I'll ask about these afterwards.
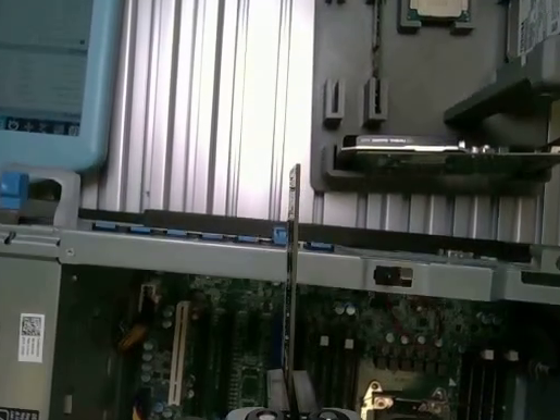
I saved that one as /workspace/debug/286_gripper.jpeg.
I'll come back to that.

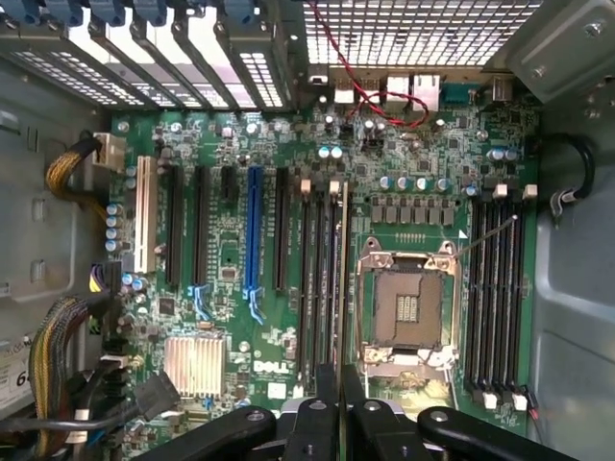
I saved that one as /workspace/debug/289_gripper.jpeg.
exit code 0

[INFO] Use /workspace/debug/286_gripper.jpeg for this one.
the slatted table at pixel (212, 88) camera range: 393 mm.
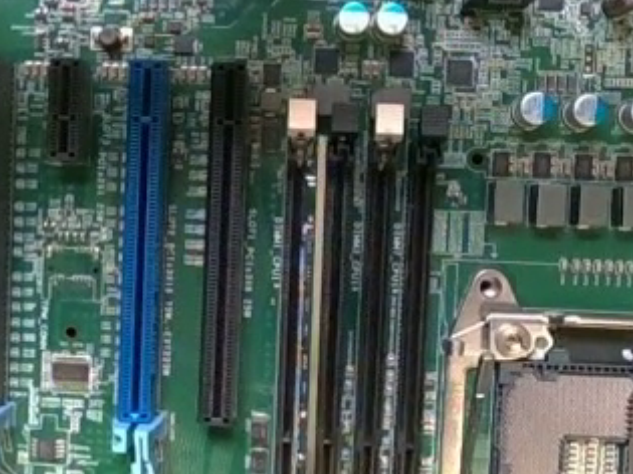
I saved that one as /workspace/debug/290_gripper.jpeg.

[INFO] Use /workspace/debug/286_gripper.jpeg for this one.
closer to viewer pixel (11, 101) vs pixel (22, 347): Pixel (22, 347).
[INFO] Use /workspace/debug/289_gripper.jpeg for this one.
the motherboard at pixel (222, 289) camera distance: 290 mm.
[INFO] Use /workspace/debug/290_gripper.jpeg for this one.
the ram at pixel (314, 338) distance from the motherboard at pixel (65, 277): 67 mm.
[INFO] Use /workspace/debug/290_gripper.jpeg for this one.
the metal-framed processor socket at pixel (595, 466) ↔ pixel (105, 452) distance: 127 mm.
